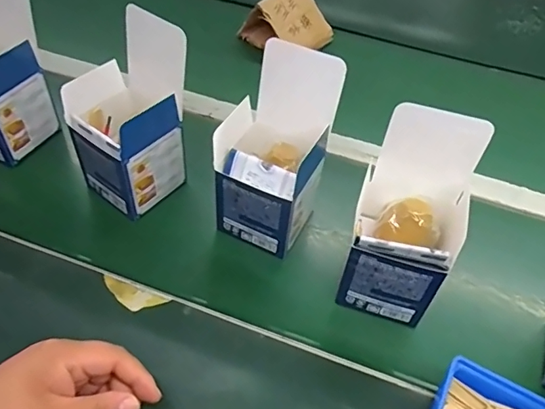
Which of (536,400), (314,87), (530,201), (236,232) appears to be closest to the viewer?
(536,400)

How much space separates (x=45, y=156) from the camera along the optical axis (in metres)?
0.64

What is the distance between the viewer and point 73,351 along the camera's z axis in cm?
35.2

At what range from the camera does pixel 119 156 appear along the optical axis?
0.45m

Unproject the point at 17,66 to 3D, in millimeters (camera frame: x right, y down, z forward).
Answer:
(-270, -146, 515)

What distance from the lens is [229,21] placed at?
94.7 cm

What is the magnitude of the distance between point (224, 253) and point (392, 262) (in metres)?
0.19

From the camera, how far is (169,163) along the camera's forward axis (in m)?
0.52

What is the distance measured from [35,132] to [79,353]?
1.045 feet

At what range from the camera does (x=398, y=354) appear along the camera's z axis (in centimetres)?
46.7

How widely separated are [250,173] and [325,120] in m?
0.09

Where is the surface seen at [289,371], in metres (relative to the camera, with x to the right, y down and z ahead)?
(0.015, 0.145, 0.424)

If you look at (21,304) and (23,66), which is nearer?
(21,304)

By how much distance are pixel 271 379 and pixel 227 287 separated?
0.12 metres

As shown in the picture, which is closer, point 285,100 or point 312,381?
point 312,381

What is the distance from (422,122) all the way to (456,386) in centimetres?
21.5

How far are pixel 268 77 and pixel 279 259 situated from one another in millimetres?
183

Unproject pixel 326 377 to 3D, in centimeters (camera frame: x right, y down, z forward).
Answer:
(4.7, 15.0, 42.1)

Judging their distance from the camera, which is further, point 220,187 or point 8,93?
point 8,93

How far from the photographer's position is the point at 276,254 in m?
0.51

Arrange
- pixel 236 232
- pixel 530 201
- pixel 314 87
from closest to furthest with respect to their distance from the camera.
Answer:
pixel 314 87
pixel 236 232
pixel 530 201

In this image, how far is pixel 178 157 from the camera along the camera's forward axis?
0.53 m

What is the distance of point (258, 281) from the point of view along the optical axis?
507 mm
